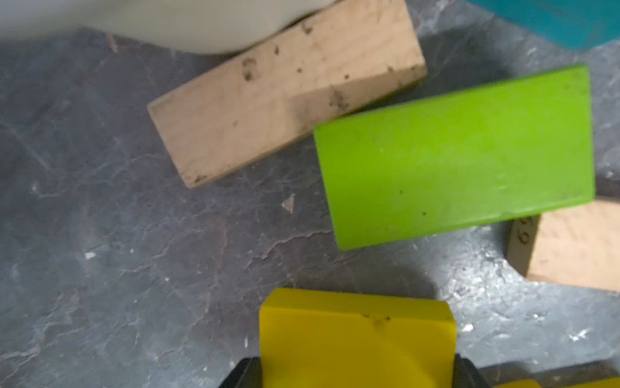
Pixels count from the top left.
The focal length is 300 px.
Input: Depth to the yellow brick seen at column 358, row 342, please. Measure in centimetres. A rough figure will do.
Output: 8 centimetres
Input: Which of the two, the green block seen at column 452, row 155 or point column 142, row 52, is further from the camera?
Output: point column 142, row 52
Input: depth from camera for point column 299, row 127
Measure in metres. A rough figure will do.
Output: 0.08 metres
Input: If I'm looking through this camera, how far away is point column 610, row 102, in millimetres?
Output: 78 millimetres
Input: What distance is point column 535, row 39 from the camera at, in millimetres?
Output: 81 millimetres
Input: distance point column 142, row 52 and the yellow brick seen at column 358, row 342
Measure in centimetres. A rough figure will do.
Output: 10 centimetres
